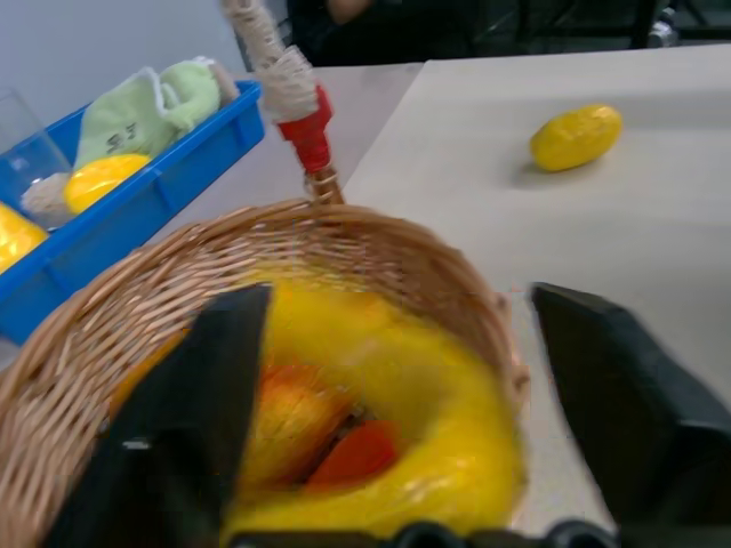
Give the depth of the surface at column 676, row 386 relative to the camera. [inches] 2.6 inches.
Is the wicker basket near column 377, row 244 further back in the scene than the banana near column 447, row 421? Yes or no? Yes.
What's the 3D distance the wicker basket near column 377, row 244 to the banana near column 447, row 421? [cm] 10.0 centimeters.
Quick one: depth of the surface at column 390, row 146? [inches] 18.7 inches.
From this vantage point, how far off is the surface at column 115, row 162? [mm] 421 millimeters.
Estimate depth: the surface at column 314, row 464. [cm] 19.6 centimeters.
